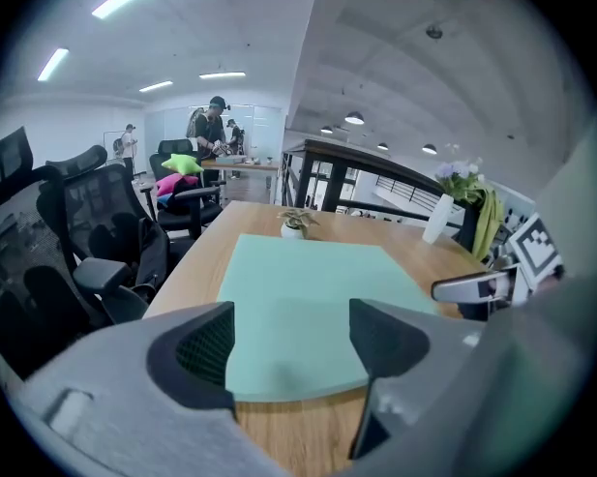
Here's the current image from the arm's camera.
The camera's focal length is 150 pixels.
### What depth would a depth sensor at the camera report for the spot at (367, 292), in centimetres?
20 cm

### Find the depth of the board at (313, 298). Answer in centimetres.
18 cm

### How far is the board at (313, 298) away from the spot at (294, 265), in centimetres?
6 cm

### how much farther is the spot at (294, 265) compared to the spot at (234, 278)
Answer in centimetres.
4 cm

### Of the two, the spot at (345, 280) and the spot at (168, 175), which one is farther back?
the spot at (168, 175)

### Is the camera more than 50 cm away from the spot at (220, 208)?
yes

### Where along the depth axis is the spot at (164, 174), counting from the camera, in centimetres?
95 cm

